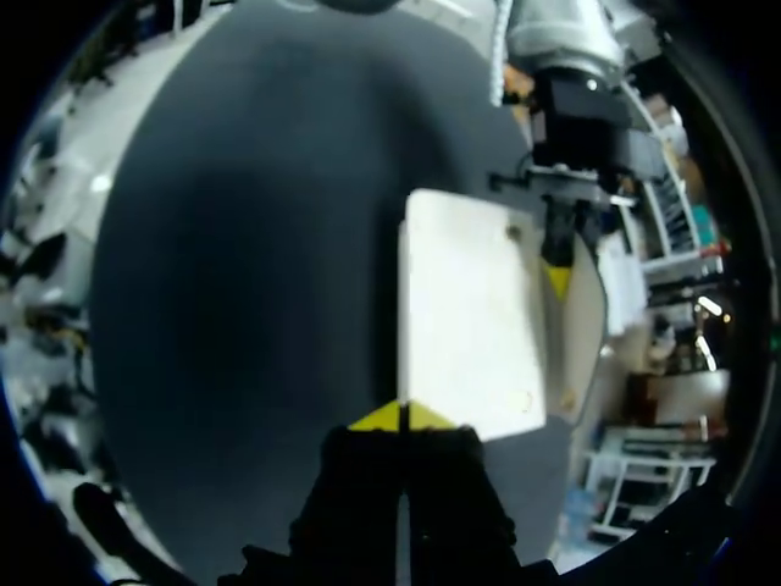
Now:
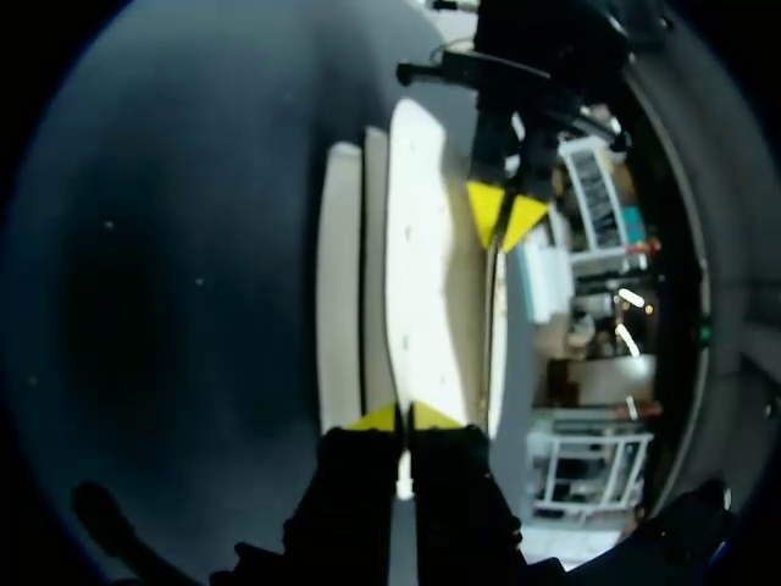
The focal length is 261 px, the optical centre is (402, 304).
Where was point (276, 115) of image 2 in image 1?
[311, 187]
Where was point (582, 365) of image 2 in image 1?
[662, 381]
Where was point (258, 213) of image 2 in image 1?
[304, 261]
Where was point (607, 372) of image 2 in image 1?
[685, 389]
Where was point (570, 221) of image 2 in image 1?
[644, 225]
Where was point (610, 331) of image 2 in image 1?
[691, 343]
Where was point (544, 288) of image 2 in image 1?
[618, 299]
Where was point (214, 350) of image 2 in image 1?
[276, 343]
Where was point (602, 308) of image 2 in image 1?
[684, 318]
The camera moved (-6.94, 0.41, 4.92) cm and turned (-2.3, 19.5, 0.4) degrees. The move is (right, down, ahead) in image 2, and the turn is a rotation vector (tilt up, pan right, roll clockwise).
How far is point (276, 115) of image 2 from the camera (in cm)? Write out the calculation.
Match in image 1: (311, 187)
Lens distortion: too large to triangulate
Estimated depth ≈ 11.5 cm
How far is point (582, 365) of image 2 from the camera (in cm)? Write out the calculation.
Match in image 1: (662, 381)
Lens distortion: too large to triangulate
Estimated depth ≈ 302.3 cm
